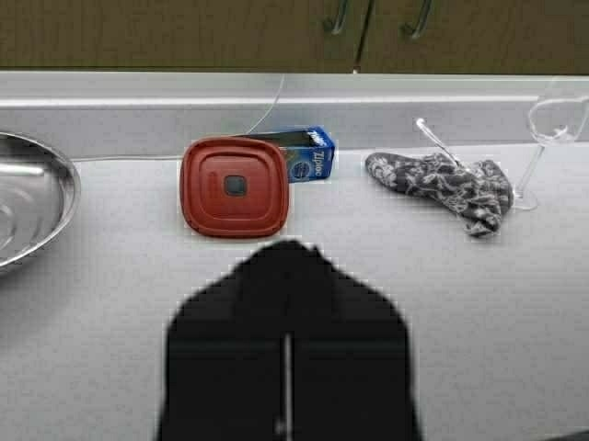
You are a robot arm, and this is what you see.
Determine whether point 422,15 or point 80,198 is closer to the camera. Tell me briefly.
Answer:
Should be point 422,15.
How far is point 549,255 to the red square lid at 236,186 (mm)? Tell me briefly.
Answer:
Just about 435 mm.
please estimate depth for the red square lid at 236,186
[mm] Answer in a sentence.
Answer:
It's about 789 mm away.
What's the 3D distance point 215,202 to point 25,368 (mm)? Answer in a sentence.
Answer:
I'd say 301 mm.
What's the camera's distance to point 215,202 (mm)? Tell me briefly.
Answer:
About 771 mm.
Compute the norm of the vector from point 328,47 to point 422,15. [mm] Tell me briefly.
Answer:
~84 mm
